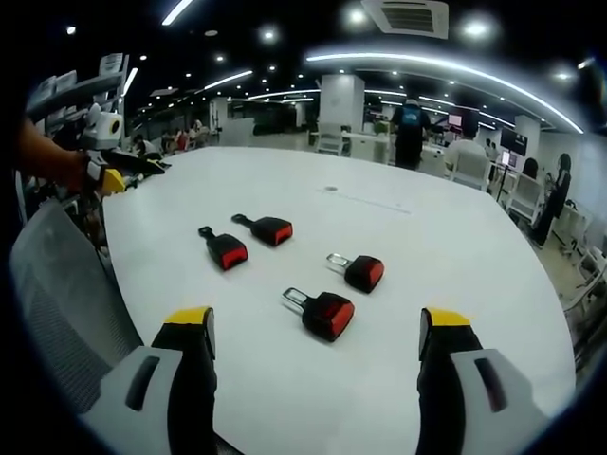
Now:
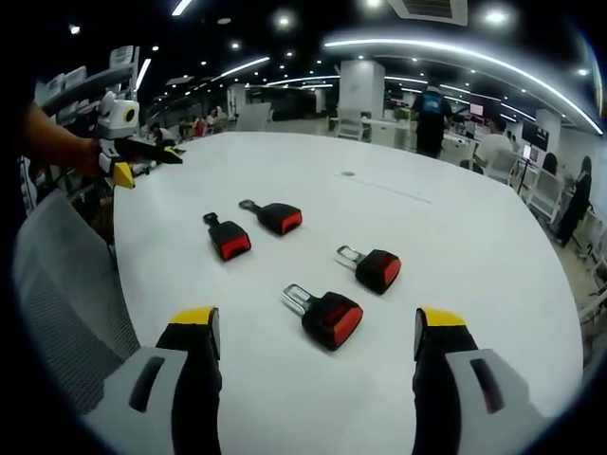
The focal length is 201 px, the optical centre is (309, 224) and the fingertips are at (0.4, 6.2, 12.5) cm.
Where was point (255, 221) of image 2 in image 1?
[249, 234]
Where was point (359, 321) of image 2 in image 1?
[352, 316]
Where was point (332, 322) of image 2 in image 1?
[329, 316]
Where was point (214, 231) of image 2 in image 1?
[213, 243]
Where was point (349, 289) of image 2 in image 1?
[340, 290]
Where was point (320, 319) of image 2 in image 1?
[318, 314]
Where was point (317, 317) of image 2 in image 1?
[315, 312]
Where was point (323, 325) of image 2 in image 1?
[321, 319]
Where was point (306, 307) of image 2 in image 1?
[305, 306]
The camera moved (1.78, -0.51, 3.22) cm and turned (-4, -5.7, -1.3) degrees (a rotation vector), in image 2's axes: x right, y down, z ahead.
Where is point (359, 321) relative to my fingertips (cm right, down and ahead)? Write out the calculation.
Same point in image 1: (352, 316)
Lens distortion: too large to triangulate
Estimated depth ~ 18.3 cm
Right of the camera ~ 5.2 cm
Down from the camera ~ 9.9 cm
From the fingertips = (right, down, depth) - fingertips = (5.2, 9.9, 18.3) - (0.4, 6.2, 12.5) = (4.8, 3.7, 5.8) cm
Between the fingers? no
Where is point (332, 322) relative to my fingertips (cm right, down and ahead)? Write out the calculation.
Same point in image 1: (329, 316)
Lens distortion: small
With the camera's turn undone = (329, 316) rotated by (4, 5.7, 1.3) degrees = (347, 301)
Shift in y = 301 - 322 = -21 px
Pixels from centre = 301 - 224 = 77 px
Depth = (focal length * move down - pixels from centre * move ahead) / shift = (201 * (-0.51) - 77 * 3.22) / (-21) = (-102.51 - 247.94) / (-21) = -350.45 / (-21) = 16.7 cm
Right of the camera ~ 2.1 cm
Down from the camera ~ 9.0 cm
From the fingertips = (right, down, depth) - fingertips = (2.1, 9.0, 16.7) - (0.4, 6.2, 12.5) = (1.7, 2.8, 4.2) cm
Between the fingers? no
